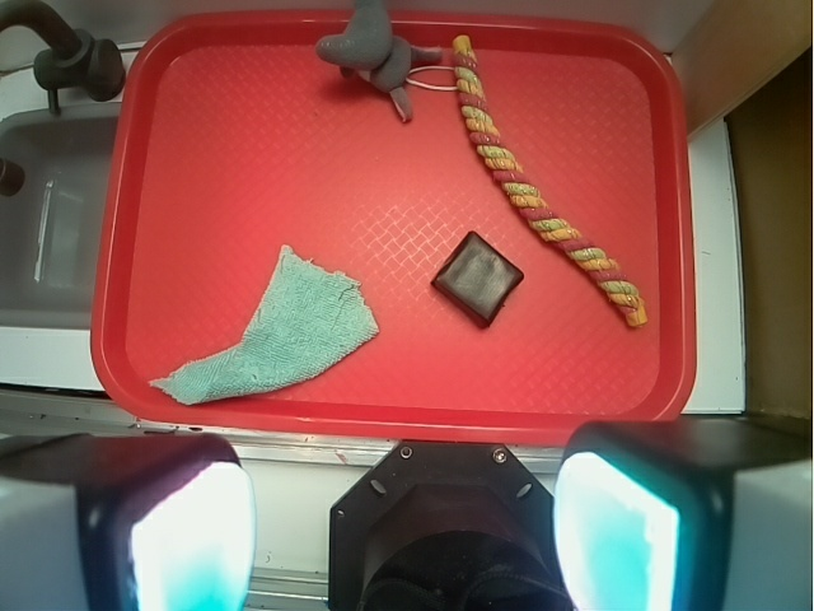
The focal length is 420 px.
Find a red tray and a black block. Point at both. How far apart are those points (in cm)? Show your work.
Red tray: at (228, 152), depth ≈ 32.8 cm
Black block: at (477, 278), depth ≈ 29.6 cm
Offset in the image plane ≈ 21.6 cm
Depth offset = 32.8 - 29.6 = 3.2 cm
Distance = √(offset in the image plane² + depth offset²) = √(21.6² + 3.2²) = 21.8 cm
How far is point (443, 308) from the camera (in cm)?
31.1
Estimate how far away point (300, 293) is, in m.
0.312
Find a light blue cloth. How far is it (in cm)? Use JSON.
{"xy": [274, 335], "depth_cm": 30.8}
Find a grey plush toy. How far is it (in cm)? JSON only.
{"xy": [370, 55], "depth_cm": 28.7}
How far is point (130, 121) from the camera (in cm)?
32.5
